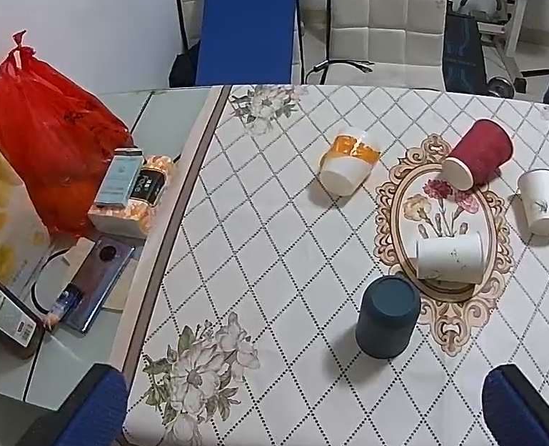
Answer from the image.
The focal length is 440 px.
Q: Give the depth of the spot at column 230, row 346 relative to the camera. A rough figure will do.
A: Depth: 54cm.
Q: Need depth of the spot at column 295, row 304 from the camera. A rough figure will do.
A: 57cm or so.
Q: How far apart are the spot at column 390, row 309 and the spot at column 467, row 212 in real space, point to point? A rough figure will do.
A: That's roughly 28cm.
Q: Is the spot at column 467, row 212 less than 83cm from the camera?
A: Yes
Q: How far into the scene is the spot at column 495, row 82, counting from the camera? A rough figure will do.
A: Approximately 182cm.
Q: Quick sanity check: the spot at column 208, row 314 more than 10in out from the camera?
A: Yes
